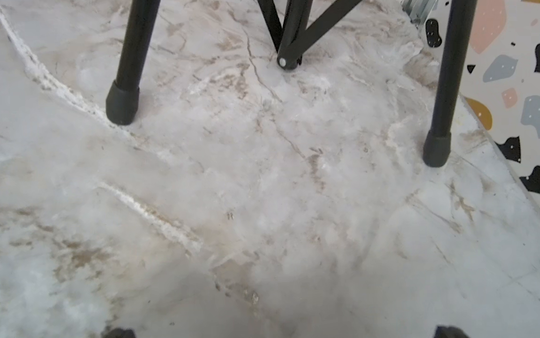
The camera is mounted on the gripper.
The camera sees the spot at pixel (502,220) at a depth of 212 mm.
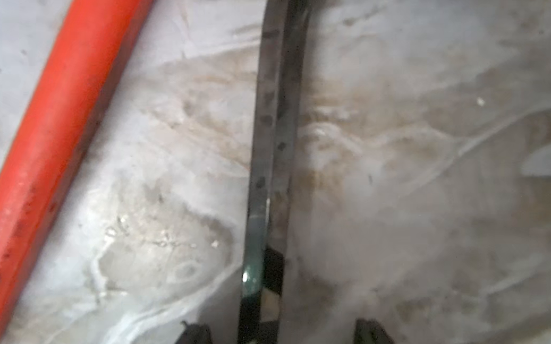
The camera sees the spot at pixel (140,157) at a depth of 91 mm.
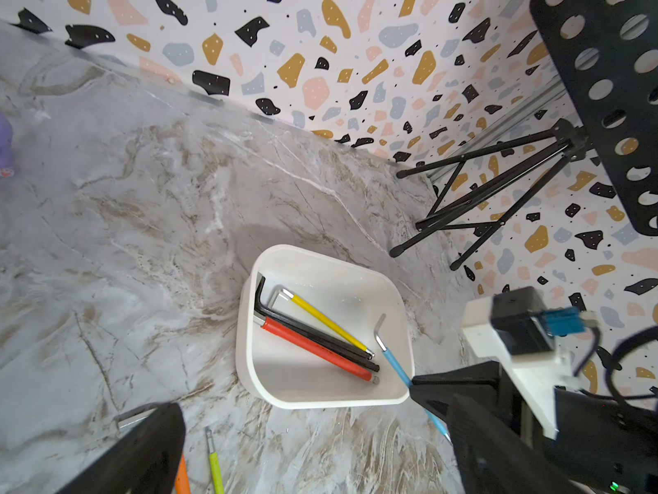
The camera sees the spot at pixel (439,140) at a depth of 739 mm.
